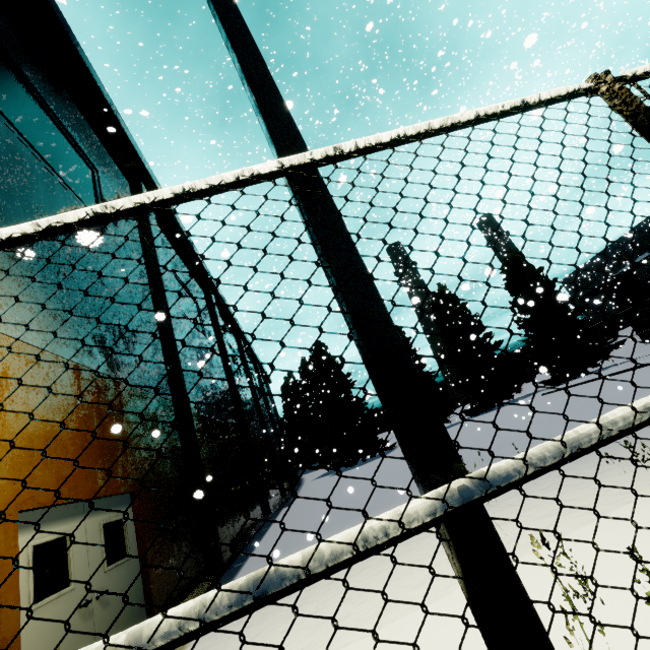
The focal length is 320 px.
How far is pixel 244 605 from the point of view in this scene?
36.9 inches

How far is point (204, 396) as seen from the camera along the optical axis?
14.6 metres

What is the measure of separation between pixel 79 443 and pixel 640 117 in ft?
26.0

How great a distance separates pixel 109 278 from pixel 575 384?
25667 mm

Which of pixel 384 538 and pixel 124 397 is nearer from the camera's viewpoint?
pixel 384 538

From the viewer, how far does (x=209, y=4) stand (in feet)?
9.05

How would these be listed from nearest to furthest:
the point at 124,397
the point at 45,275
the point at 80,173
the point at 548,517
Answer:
the point at 548,517 < the point at 45,275 < the point at 124,397 < the point at 80,173

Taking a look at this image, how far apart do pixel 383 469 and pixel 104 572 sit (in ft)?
49.1

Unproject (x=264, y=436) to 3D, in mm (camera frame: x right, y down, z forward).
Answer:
(-5424, 9982, 29172)

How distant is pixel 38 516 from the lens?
4.63 metres

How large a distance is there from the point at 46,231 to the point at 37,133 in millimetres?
9998

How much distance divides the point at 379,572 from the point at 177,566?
212 inches

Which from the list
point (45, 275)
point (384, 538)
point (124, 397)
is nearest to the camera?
point (384, 538)

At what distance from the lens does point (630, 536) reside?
299 cm

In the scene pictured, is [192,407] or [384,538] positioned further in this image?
[192,407]

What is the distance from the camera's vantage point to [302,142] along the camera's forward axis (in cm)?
201

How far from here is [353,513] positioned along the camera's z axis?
32.1 ft

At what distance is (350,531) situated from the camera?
1044 millimetres

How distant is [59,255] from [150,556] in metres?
6.65

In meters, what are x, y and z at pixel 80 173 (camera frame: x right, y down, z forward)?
(-7.45, -4.63, 9.91)

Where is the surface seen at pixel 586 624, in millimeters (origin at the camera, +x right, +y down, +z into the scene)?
(1795, 2053, 2230)

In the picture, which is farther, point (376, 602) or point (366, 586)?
point (366, 586)

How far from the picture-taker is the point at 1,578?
3740mm
